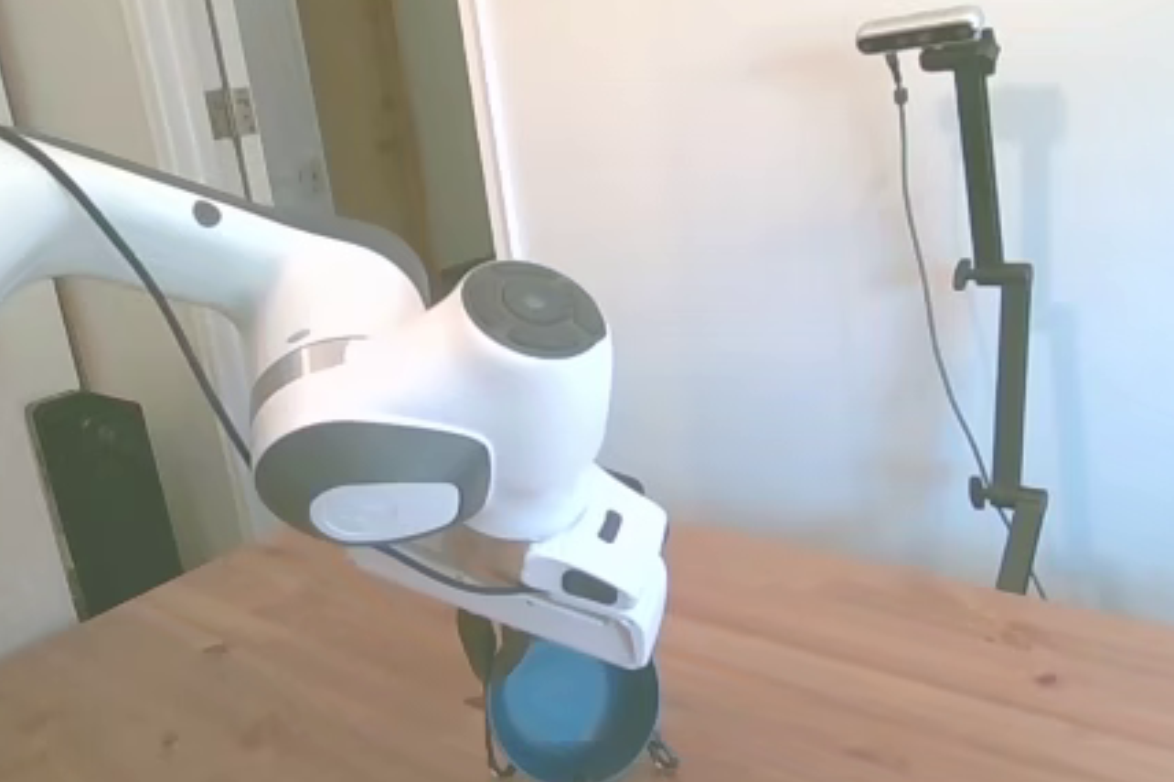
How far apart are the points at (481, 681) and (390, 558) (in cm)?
13.1
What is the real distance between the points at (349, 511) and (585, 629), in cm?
19.6
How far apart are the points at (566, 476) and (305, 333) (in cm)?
14.5
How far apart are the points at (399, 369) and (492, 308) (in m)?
0.051
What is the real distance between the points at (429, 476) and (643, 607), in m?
0.174
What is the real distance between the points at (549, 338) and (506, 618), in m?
0.240
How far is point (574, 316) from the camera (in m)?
0.505
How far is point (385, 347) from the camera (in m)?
0.502
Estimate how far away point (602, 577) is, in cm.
57.9
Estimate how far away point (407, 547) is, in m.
0.651
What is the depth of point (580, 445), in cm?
53.1
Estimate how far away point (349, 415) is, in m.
0.487
